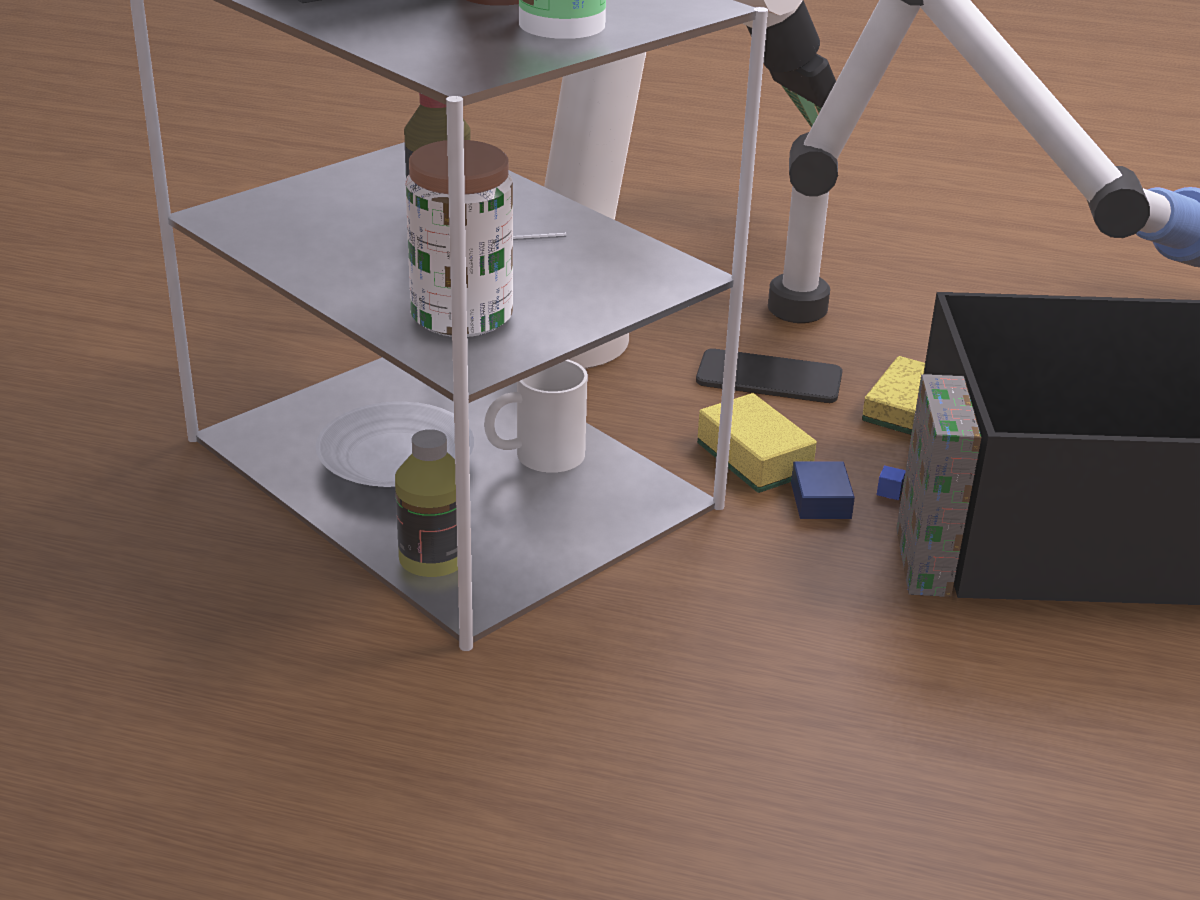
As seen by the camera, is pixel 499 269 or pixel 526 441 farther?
pixel 526 441

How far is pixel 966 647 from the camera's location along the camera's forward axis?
135.4 cm

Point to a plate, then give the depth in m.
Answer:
[380,439], 1.580 m

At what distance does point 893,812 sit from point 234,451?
0.74 metres

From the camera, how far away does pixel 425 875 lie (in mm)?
1126

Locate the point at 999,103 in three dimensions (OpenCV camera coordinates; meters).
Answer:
(0.615, -0.534, 2.450)

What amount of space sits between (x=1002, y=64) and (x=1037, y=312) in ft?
0.85

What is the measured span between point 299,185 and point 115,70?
109.4cm

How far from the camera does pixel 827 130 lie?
1717 mm

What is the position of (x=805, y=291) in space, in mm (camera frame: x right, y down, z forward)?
(236, -182, 1823)

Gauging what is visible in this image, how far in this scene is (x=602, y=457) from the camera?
157.2cm

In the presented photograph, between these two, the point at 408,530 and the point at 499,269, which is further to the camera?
the point at 408,530

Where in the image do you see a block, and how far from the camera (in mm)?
(822, 490), 1499 mm

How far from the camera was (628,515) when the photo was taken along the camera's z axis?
4.890ft

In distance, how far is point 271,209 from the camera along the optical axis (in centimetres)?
147.6

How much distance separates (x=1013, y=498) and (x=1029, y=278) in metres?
0.67

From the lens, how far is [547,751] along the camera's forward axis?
1.23 metres

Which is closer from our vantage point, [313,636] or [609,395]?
[313,636]

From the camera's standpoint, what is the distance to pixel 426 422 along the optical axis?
159.5 cm
